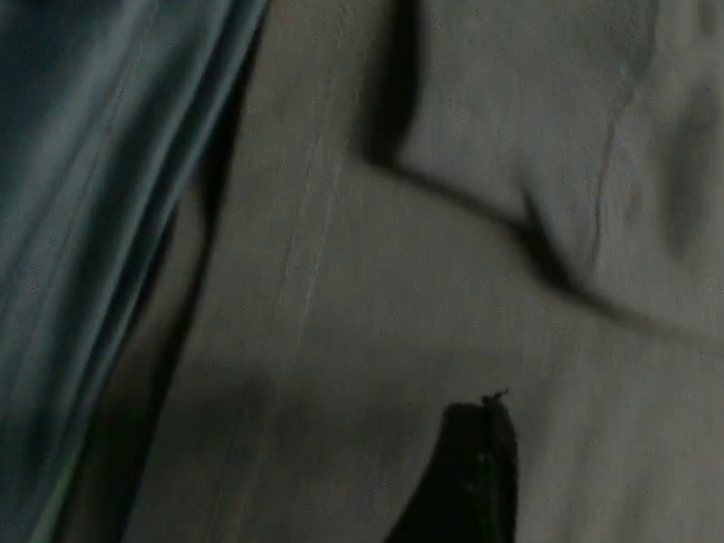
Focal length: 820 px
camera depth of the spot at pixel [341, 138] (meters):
0.168
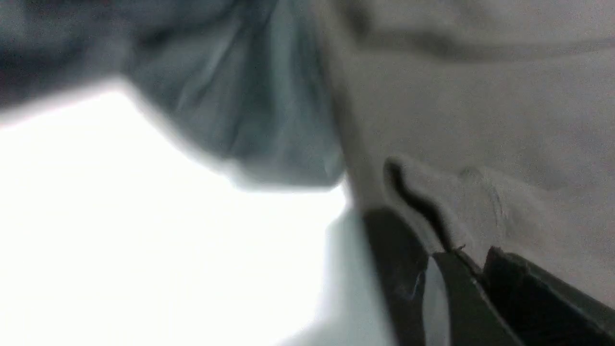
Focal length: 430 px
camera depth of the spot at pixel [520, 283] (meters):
0.099
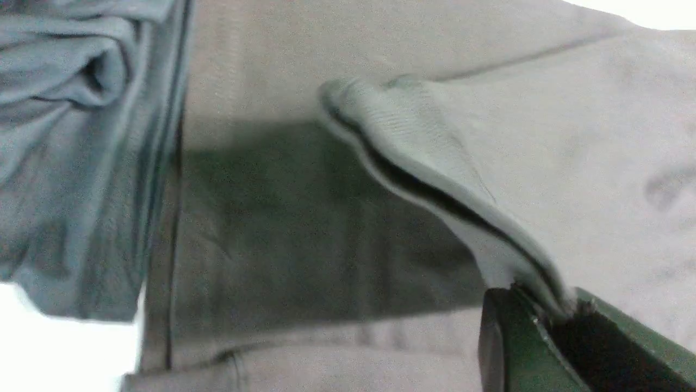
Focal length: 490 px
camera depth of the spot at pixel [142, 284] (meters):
0.229
